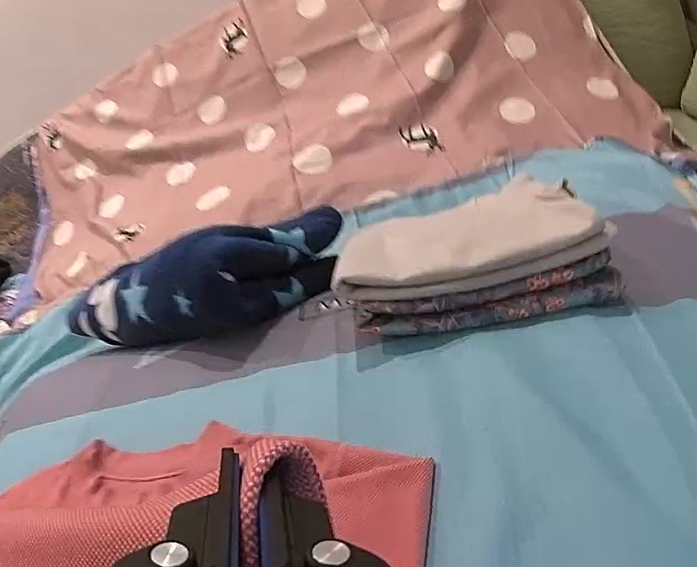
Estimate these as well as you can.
Of the spot at pixel (391, 414) and the spot at pixel (109, 62), the one sitting further away is the spot at pixel (109, 62).
Of the spot at pixel (93, 296) and the spot at pixel (434, 447), the one sitting further away is the spot at pixel (93, 296).
Of the spot at pixel (184, 13) and the spot at pixel (370, 206), the one sitting further away is the spot at pixel (184, 13).
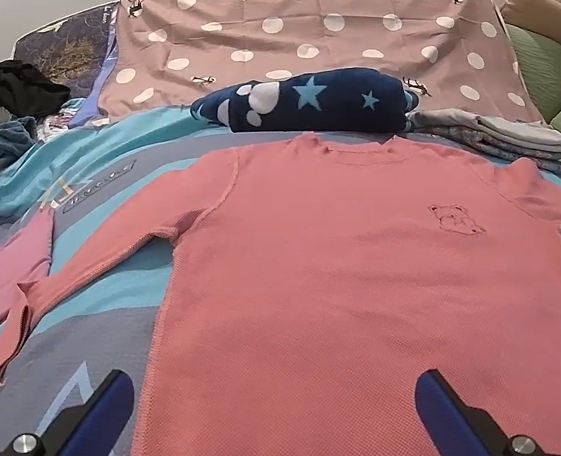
Of the spot at pixel (200, 366) and the spot at pixel (318, 229), the one sitting further away is the spot at pixel (318, 229).
Of the spot at pixel (401, 224) and the spot at pixel (316, 99), the one sitting further away is the spot at pixel (316, 99).
Of the spot at pixel (160, 159) and the spot at pixel (420, 363), the one sitting further away is the spot at pixel (160, 159).
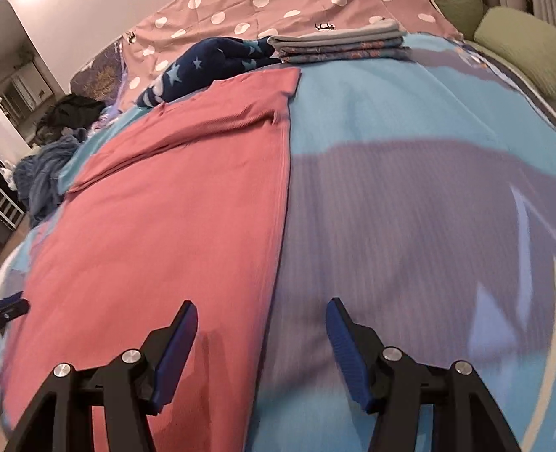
Of the spot at pixel (226, 147) and the spot at pixel (225, 272), the one sitting further away is the spot at pixel (226, 147).
Of the spot at pixel (250, 127) and the spot at pixel (365, 50), the one sitting further away is the spot at pixel (365, 50).
Of the spot at pixel (233, 256) and the spot at pixel (353, 109), the one sitting further away is the spot at pixel (353, 109).
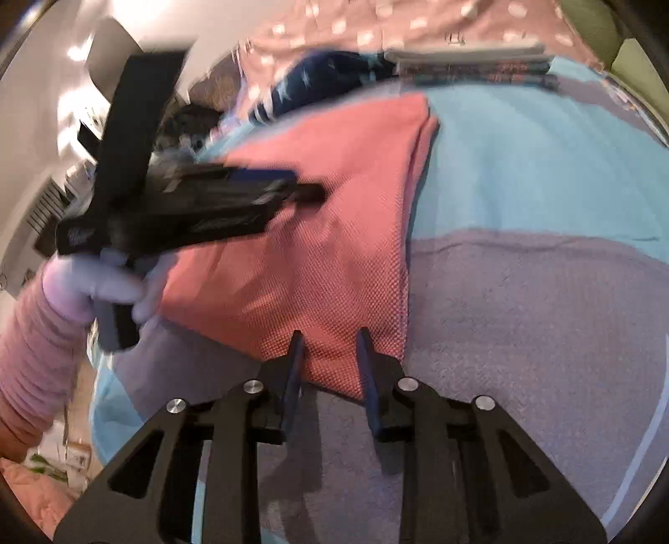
Of the spot at pixel (472, 279) and the spot at pixel (351, 87), the one sitting further away is the spot at pixel (351, 87).
Of the spot at pixel (208, 364) and the spot at pixel (266, 460), the one sitting further away is the spot at pixel (208, 364).
